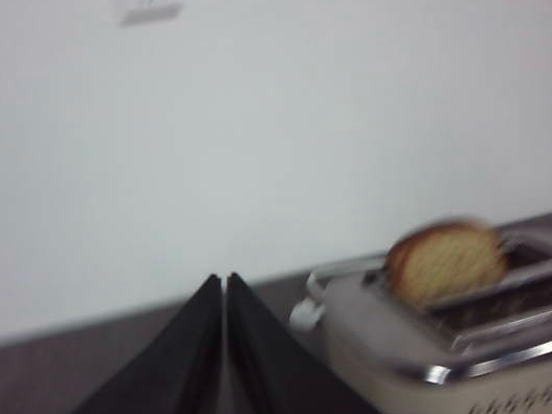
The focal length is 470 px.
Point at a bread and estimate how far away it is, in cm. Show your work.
Pixel: (445, 260)
Edges: (388, 278), (497, 243)
Apparent size = √((497 - 388)² + (278 - 243)²) = 114 px
Actual size ≈ 10.0 cm
Distance from the camera = focal length · actual size / apparent size = 470 · 10.0 / 114 = 41.2 cm
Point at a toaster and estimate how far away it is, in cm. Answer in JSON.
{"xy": [466, 357], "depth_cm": 30.6}
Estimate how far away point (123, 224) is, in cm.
76.6
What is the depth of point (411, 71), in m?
0.815
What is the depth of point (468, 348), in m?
0.315
